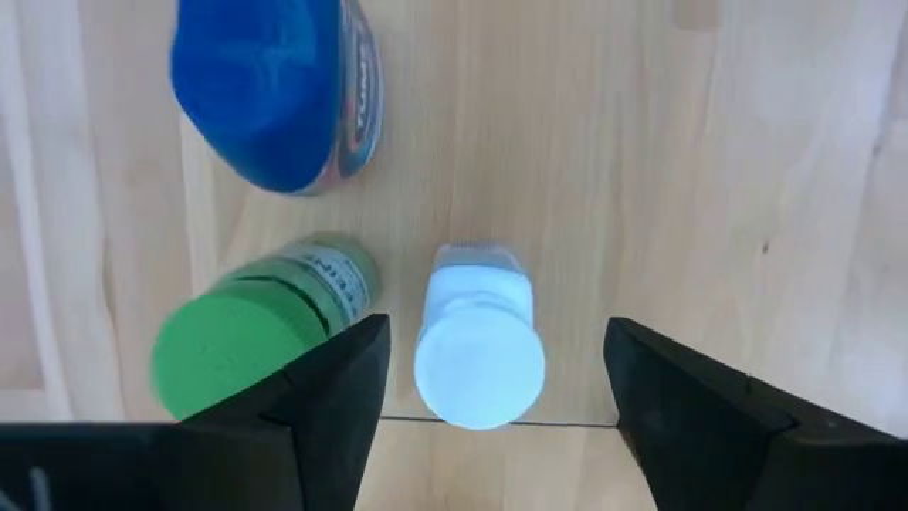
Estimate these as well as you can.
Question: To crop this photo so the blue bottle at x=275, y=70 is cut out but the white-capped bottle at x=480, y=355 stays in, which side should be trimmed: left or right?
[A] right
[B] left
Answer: B

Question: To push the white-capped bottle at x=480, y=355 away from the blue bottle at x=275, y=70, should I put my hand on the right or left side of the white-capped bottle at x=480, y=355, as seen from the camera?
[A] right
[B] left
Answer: B

